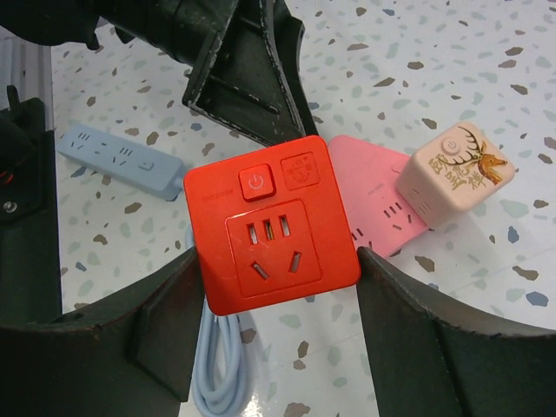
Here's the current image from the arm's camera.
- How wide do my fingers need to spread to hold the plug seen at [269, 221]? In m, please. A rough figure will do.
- 0.06 m.
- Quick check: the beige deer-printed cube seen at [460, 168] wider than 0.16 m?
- No.
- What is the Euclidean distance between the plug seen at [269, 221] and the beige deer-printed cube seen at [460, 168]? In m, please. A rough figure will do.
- 0.17 m.
